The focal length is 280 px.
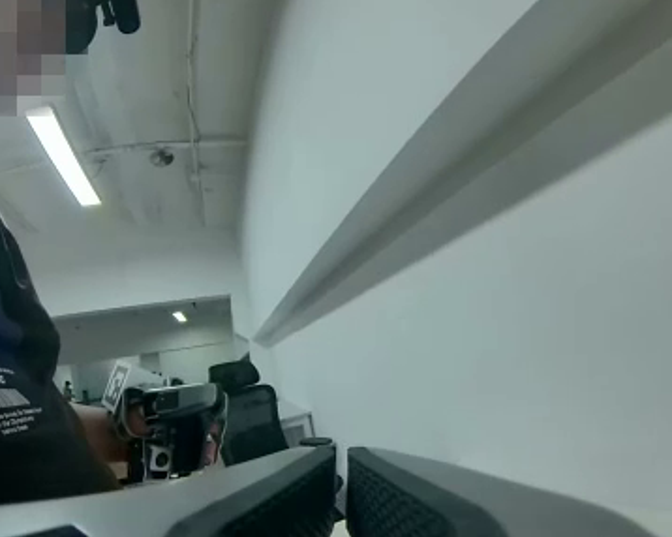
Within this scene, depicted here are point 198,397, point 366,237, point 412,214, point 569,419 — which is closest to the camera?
point 198,397

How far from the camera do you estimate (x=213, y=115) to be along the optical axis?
2109 mm

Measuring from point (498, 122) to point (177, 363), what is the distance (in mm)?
6320

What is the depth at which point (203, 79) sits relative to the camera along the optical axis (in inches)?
70.53

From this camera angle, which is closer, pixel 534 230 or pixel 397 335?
pixel 534 230

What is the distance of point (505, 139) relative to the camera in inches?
19.77

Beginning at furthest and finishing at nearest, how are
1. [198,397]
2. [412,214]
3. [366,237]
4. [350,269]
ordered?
[350,269], [366,237], [412,214], [198,397]

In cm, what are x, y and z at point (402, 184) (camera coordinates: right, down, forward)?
(15.9, -20.3, 67.2)

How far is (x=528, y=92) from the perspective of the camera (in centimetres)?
41.9

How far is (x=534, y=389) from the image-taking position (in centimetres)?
44.3

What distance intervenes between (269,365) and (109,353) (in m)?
4.28

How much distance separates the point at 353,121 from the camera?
0.70 m

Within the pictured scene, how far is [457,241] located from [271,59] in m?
1.58

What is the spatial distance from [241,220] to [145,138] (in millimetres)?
1246

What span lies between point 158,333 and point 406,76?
6.37m

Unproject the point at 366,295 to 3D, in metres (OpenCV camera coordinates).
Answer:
(0.113, 0.097, 1.022)

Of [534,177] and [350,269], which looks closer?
[534,177]

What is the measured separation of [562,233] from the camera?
1.349 feet

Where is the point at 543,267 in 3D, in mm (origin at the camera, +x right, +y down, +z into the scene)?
(370, -12, 444)

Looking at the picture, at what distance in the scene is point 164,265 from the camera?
10.573 ft

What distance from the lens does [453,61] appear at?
39.3 centimetres

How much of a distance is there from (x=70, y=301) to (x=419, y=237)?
3.90 metres

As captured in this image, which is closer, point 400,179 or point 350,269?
point 400,179
